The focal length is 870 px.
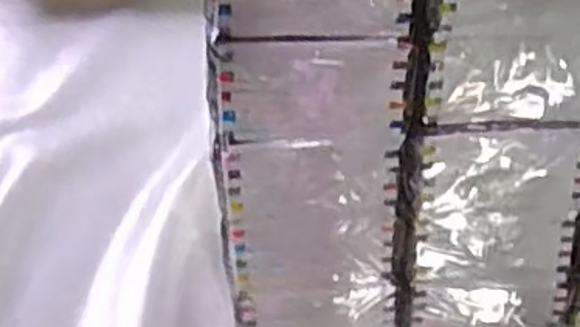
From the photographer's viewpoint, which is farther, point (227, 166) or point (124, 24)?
point (124, 24)

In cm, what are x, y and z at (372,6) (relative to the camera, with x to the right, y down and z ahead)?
(3.7, -7.0, 38.4)

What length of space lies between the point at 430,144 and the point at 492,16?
7.9 cm

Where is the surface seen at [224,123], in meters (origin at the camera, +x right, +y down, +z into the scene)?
(-0.031, -0.020, 0.419)

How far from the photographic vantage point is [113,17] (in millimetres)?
815

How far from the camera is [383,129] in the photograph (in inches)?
16.77

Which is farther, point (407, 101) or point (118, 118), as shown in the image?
point (118, 118)

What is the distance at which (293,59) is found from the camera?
0.400 m

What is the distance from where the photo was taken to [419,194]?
0.457 metres

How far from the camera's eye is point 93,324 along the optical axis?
0.534 meters

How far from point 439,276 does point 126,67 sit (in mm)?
368

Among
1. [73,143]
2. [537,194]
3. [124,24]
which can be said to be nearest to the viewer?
[537,194]

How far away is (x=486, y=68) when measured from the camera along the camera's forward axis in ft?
1.345

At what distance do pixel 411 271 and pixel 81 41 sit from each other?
43.1cm

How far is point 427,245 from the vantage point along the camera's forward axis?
1.606ft

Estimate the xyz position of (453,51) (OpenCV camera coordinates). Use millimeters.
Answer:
(76, -52, 404)

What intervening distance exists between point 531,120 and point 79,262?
1.045 ft

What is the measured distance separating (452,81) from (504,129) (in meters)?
0.042

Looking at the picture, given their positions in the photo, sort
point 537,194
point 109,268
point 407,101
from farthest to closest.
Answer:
1. point 109,268
2. point 537,194
3. point 407,101

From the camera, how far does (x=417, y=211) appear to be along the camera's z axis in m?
0.468

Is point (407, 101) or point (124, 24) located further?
point (124, 24)

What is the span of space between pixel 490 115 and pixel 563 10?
67 millimetres

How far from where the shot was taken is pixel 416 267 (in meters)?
0.500
